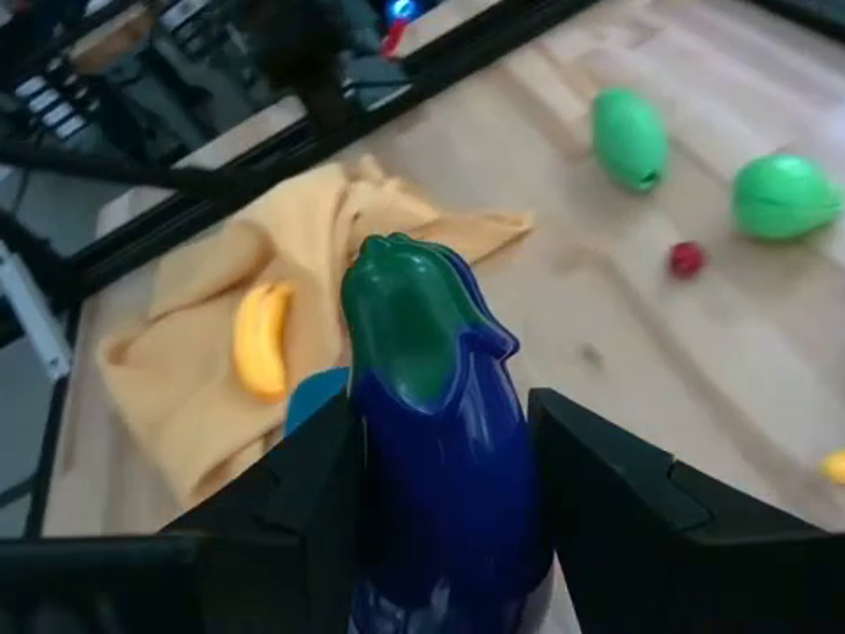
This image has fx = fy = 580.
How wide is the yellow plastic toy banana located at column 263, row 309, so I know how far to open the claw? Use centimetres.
My estimate is 3.7 cm.
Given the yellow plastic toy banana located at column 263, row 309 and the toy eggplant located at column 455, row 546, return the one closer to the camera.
The closer one is the toy eggplant.
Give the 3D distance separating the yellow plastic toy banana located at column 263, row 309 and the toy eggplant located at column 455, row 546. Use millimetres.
My estimate is 381 mm.
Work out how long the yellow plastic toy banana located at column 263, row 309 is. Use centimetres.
Best guess, 8.8 cm.
